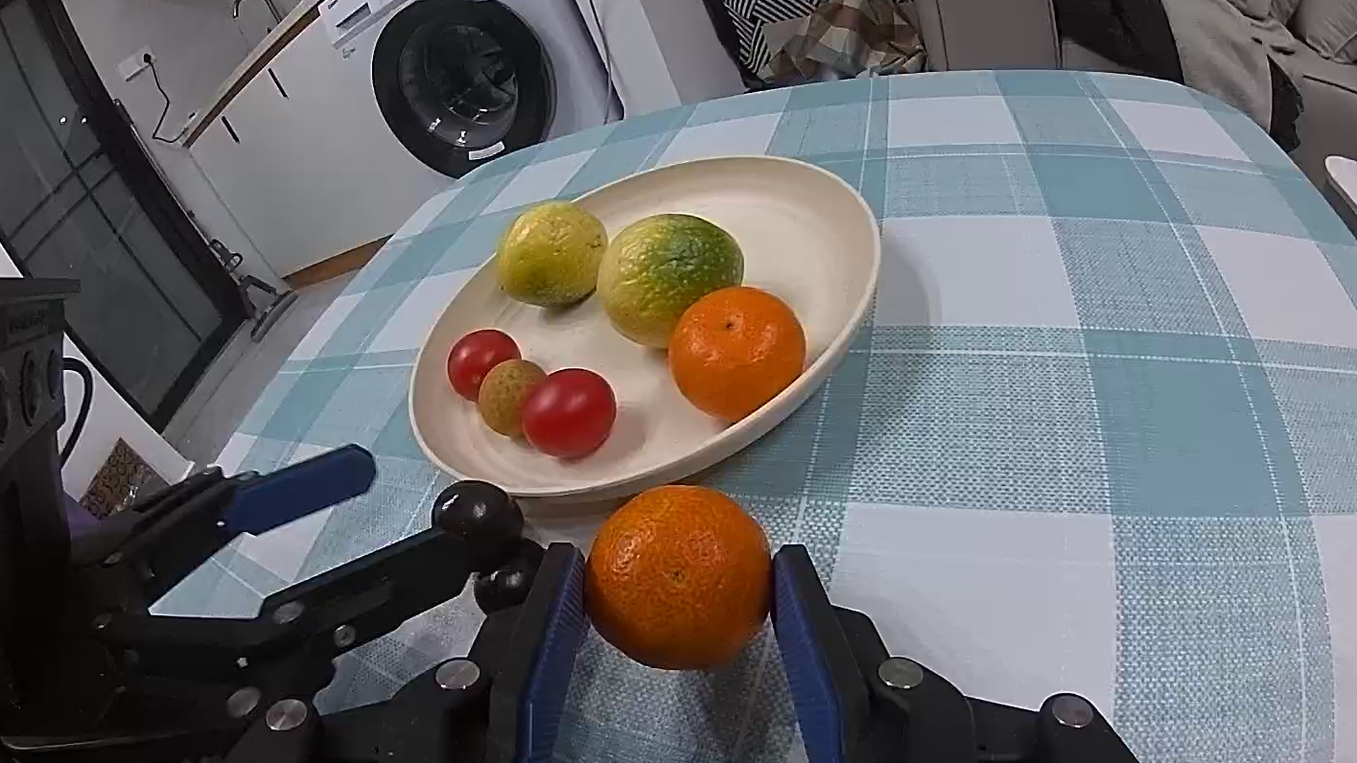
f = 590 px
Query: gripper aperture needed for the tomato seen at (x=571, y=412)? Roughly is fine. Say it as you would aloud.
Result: Three centimetres
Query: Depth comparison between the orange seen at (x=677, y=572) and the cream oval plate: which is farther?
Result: The cream oval plate
